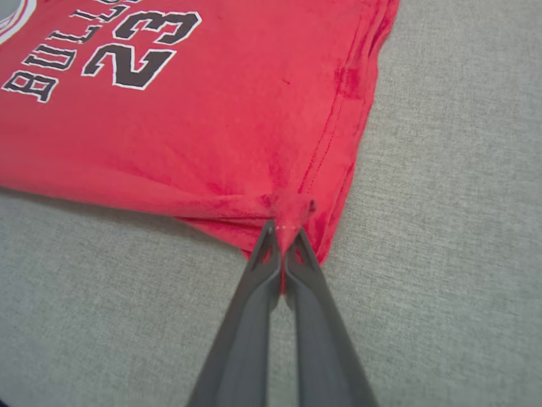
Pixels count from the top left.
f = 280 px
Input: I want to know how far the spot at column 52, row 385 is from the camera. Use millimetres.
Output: About 142 millimetres from the camera.
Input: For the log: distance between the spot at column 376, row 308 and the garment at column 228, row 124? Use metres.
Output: About 0.128 metres.
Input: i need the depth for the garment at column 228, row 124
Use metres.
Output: About 0.169 metres from the camera.
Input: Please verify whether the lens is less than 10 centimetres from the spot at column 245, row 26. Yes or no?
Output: no
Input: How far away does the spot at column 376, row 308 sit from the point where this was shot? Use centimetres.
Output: The camera is 12.6 centimetres from the spot at column 376, row 308.
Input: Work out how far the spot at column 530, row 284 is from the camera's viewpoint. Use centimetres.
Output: Estimated at 11.8 centimetres.
